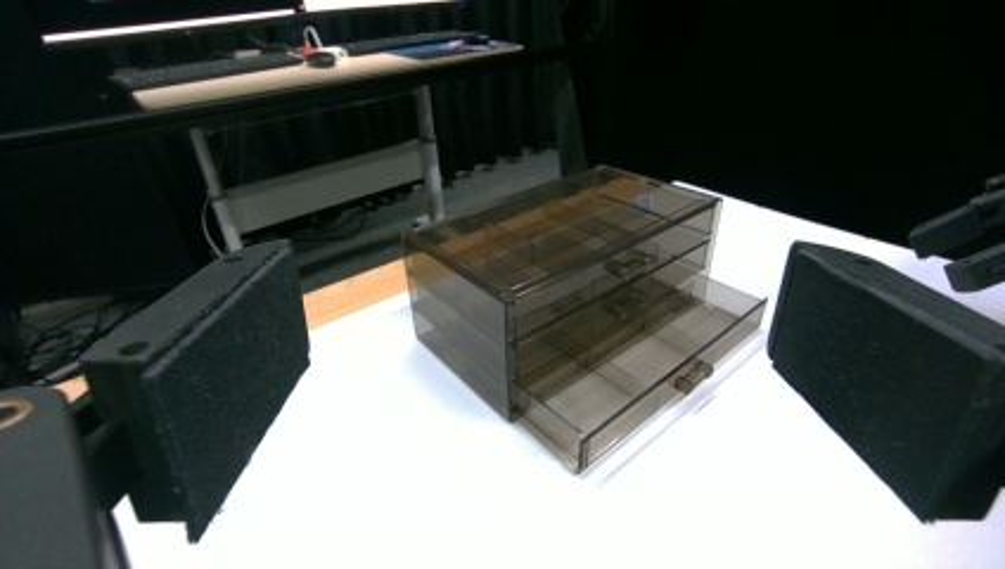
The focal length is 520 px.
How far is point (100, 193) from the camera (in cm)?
147.1
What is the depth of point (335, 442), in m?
0.36
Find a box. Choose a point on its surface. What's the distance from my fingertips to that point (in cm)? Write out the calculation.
Where the fingertips would meet: pixel (548, 293), depth ≈ 11.2 cm
Box: pixel (570, 271), depth ≈ 34.3 cm
Forward = object depth - fingertip depth = 34.3 - 11.2 = 23.1 cm
Right of the fingertips ≈ 3.5 cm
Down from the fingertips ≈ -1.1 cm
Straight-line distance = √(forward² + right² + down²) = √(23.1² + 3.5² + (-1.1)²) = 23.4 cm
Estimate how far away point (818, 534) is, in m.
0.28
